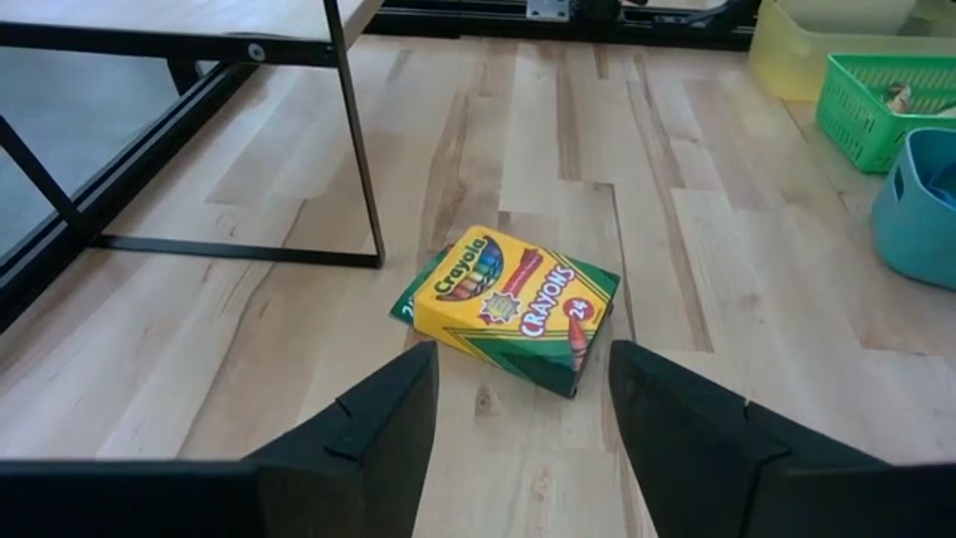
> How far is it, along the gripper's heading, from the fingertips to the narrow yellow crayon box near (513, 301) in inches? No need to be exact. Reply in plain English.
I'd say 6 inches.
> Is the gripper lined up with the narrow yellow crayon box near (513, 301) to within 0.8 inches? True or false?
False
